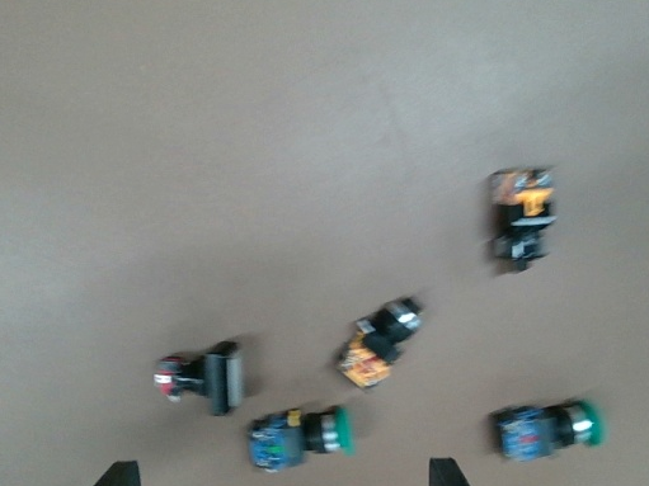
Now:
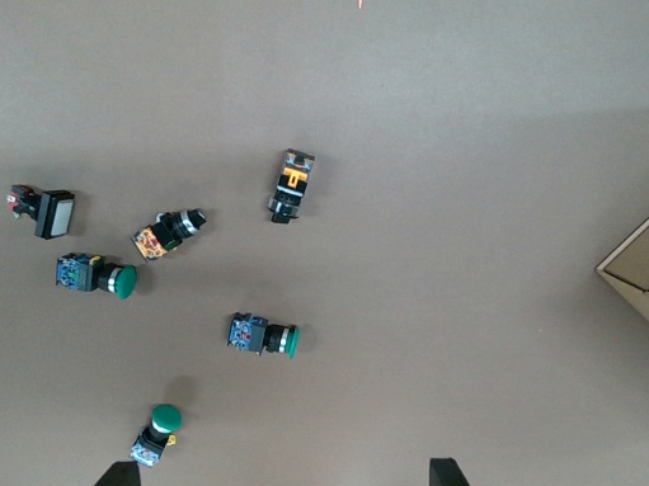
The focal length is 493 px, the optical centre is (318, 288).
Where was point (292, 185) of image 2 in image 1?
[532, 213]
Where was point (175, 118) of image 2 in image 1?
[339, 192]
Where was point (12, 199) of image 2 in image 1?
[164, 380]
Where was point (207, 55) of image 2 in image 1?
[355, 97]
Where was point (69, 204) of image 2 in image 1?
[239, 358]
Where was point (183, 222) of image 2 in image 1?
[400, 320]
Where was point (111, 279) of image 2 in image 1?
[327, 434]
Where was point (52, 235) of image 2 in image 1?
[231, 406]
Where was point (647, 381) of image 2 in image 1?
out of view
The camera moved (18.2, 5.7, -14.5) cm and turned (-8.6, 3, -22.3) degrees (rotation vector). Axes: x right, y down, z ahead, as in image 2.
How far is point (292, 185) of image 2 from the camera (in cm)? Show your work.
Match in image 1: (532, 213)
Lens distortion: small
Without the rotation = (532, 213) rotated by (8.6, -3, 22.3) degrees = (533, 223)
Shift in x = 533 − 292 = 241 px
Pixels from centre = 533 − 318 = 215 px
Depth = (focal length × move right − pixels from centre × move ahead) / shift = (493 × 18.2 − 215 × (-14.5)) / 241 = (8972.6 − (-3117.5)) / 241 = 12090.1 / 241 = 50.2 cm
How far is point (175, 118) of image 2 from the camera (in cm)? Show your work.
Match in image 1: (339, 192)
Lens distortion: small
Without the rotation = (339, 192) rotated by (8.6, -3, 22.3) degrees = (365, 126)
Shift in x = 365 − 175 = 190 px
Pixels from centre = 365 − 318 = 47 px
Depth = (focal length × move right − pixels from centre × move ahead) / shift = (493 × 18.2 − 47 × (-14.5)) / 190 = (8972.6 − (-681.5)) / 190 = 9654.1 / 190 = 50.8 cm
